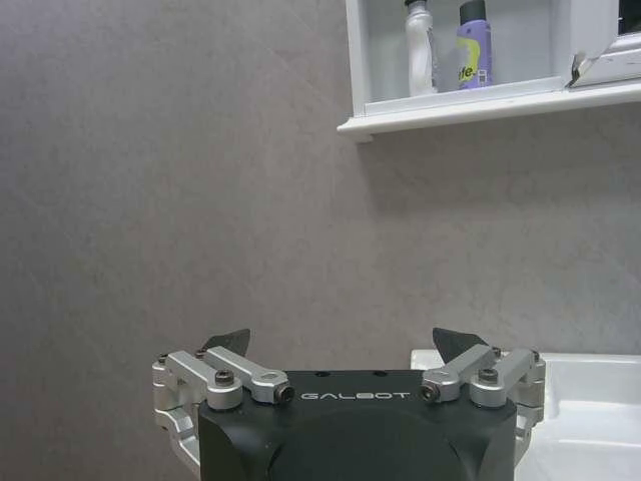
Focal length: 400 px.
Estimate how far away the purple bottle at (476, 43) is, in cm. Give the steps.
Actual size ≈ 4.3 cm
Endpoints: (457, 45), (490, 43)
Size in pixels = √((490 − 457)² + (45 − 43)²) = 33 px
Distance = focal length × actual size / size in pixels = 400 × 4.3 / 33 = 52.1 cm
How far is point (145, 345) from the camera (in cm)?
87.8
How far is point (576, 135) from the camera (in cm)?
57.8
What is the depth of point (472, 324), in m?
0.659
